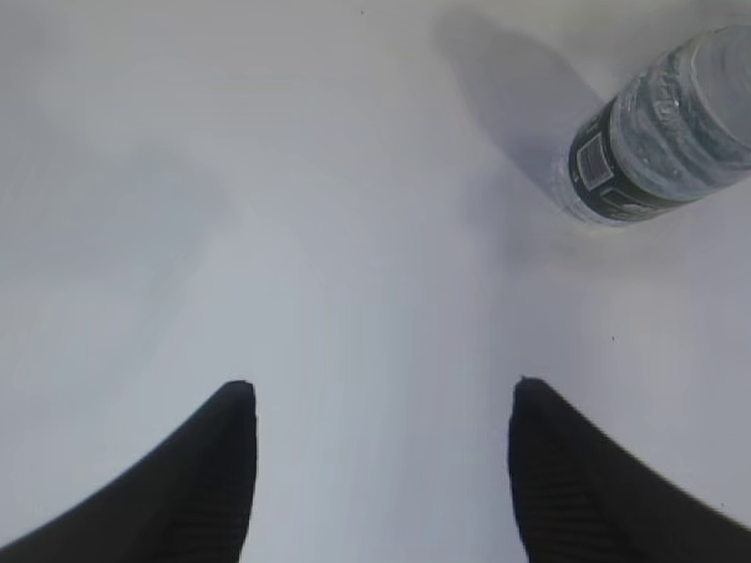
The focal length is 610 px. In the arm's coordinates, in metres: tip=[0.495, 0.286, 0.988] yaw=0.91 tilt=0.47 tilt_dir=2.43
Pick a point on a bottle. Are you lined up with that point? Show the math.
Bottle: pixel (683, 133)
Going straight down, the gripper lands at: (365, 363)
Gap right in the picture ≈ 0.113 m
Gap up in the picture ≈ 0.092 m
Picture right, in the arm's axes = (cos(yaw), sin(yaw)) = (cos(0.91), sin(0.91)) = (0.614, 0.790)
Picture up, in the arm's axes = (-sin(yaw), cos(yaw)) = (-0.790, 0.614)
Move = gap right * picture right + gap up * picture up = 0.113 * (0.614, 0.790) + 0.092 * (-0.790, 0.614) = (-0.003, 0.146) m
Goal = tip + move = (0.495, 0.286) + (-0.003, 0.146) = (0.492, 0.432) m
Length of the move = sqrt((-0.003)^2 + 0.146^2) = 0.146 m
Lined up (within 0.02 m)? 0.146 >= 0.02, so no
